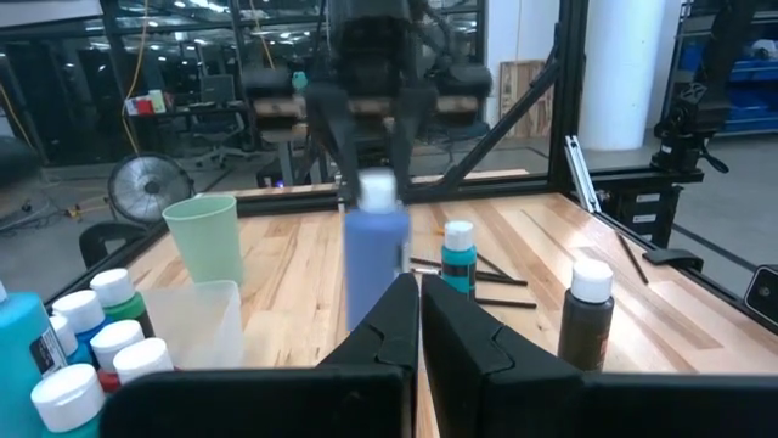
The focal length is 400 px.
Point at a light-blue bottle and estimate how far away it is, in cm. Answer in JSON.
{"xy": [460, 256], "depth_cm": 38.0}
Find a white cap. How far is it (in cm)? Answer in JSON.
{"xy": [68, 396], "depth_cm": 19.9}
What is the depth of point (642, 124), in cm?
348.8
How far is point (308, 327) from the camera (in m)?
0.406
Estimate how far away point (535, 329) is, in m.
0.382
